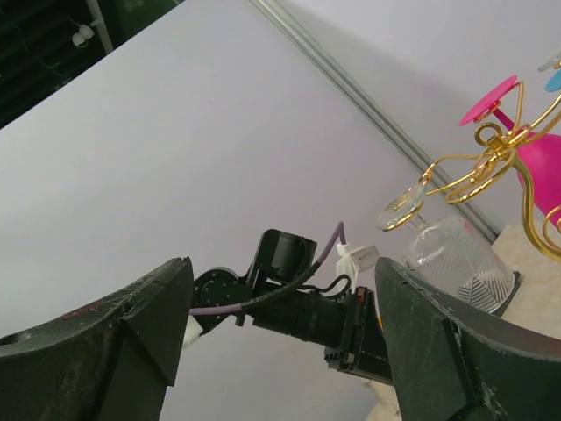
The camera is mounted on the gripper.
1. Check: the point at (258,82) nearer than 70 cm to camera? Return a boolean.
False
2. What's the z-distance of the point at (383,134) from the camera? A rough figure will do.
94 cm.
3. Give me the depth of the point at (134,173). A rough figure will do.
81 cm.
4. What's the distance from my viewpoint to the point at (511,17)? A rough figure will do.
57 cm.
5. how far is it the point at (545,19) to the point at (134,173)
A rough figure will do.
78 cm.
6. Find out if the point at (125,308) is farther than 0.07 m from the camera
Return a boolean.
True
